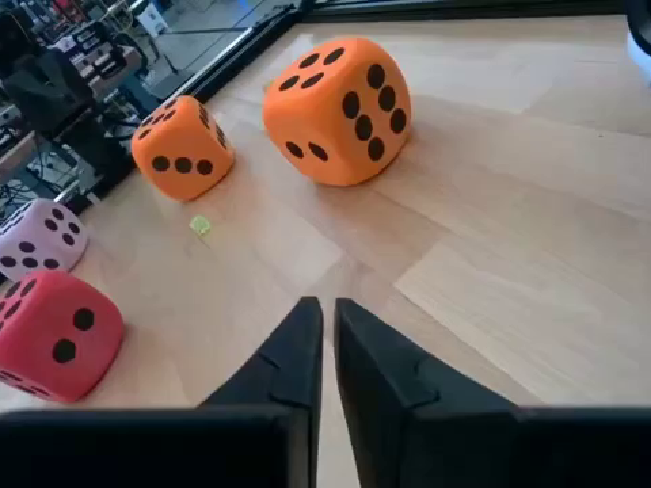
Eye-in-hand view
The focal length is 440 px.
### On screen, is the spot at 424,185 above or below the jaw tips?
above

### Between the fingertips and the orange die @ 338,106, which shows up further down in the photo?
the fingertips

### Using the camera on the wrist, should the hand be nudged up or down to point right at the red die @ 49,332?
down

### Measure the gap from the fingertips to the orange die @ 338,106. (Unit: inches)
8.1

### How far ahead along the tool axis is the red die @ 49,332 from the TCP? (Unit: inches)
7.0

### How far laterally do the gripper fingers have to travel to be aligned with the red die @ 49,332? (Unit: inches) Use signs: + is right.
-7.3

